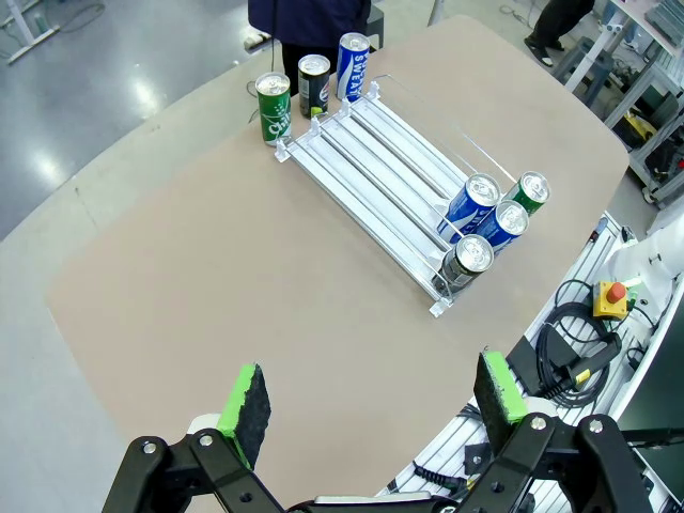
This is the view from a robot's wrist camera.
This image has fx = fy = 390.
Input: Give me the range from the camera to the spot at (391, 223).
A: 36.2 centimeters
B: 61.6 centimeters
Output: B
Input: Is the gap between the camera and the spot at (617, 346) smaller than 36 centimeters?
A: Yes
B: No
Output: B
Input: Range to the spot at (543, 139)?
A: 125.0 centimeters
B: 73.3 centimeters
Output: B
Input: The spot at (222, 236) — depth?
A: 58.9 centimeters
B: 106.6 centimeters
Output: A
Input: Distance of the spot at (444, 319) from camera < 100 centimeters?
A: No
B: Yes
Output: B
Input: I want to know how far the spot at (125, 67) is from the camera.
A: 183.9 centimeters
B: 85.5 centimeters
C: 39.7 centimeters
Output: A
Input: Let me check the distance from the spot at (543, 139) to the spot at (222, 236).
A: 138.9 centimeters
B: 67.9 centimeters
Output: B
